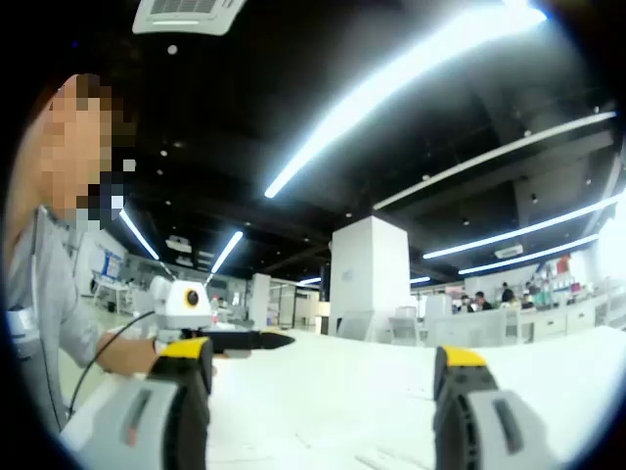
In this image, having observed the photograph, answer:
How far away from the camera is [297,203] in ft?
10.562

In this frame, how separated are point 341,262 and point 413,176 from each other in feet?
5.548

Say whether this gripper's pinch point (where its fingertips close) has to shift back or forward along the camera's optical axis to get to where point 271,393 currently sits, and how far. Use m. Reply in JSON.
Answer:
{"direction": "forward", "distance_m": 0.202}

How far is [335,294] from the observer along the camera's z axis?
3.082 metres

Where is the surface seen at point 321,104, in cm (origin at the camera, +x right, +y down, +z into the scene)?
(0.2, -140.5, 164.9)

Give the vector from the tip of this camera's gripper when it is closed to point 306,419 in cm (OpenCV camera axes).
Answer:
(-3.4, 21.3, 11.1)

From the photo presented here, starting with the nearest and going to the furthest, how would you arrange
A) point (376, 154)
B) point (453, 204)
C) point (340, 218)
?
1. point (376, 154)
2. point (453, 204)
3. point (340, 218)

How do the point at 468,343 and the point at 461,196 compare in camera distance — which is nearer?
the point at 468,343

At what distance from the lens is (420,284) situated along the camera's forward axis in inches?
208.05

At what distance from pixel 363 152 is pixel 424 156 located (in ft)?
2.590

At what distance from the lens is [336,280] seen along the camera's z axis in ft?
10.391

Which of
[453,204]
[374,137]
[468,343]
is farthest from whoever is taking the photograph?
[453,204]

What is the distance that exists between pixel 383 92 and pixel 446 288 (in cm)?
538.3

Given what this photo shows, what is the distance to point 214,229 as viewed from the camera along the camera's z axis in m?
3.772

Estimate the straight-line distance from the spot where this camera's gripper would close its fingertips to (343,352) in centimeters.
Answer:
77.1

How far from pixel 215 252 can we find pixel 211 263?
61.2 cm

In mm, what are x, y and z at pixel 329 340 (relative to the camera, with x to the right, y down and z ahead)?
(47, 545, 1131)

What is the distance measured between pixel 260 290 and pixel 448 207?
469.9cm

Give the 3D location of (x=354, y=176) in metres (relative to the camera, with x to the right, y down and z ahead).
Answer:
(0.445, -0.951, 2.597)

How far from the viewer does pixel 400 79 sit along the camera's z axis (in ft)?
3.741

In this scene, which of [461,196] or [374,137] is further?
[461,196]

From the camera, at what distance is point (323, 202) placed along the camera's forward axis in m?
3.047

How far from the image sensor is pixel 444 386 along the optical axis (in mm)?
61

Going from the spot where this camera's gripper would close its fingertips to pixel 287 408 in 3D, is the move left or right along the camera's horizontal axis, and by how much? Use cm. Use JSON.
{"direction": "left", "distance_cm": 7.0}

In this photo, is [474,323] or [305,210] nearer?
[474,323]

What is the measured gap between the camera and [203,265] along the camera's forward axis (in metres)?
5.285

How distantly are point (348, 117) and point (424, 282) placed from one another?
5.017 m
